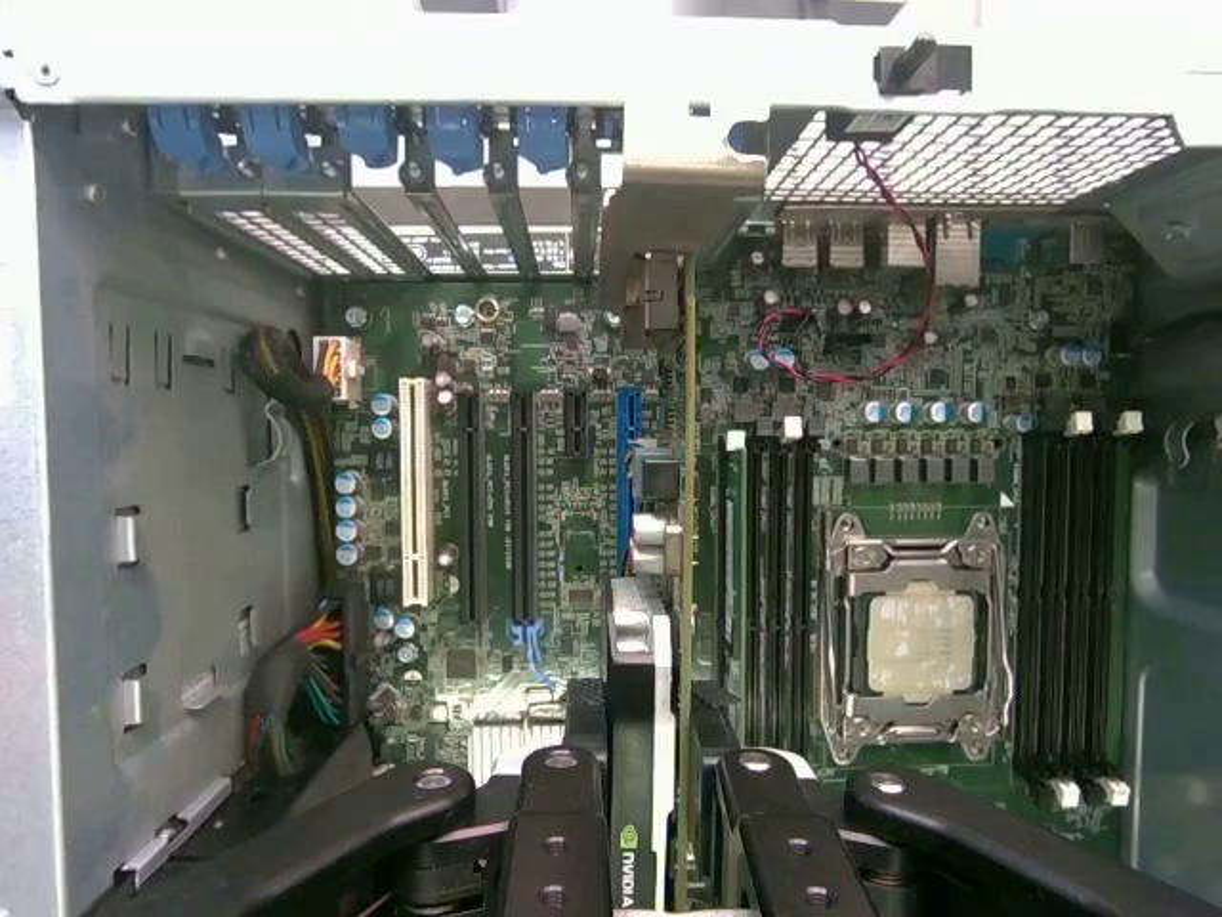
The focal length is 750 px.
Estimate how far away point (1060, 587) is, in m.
0.302
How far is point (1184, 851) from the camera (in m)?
0.283
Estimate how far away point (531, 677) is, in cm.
29.8
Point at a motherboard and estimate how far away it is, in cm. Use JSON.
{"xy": [881, 625], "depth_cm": 29.6}
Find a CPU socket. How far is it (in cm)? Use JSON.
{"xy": [913, 654], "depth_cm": 29.7}
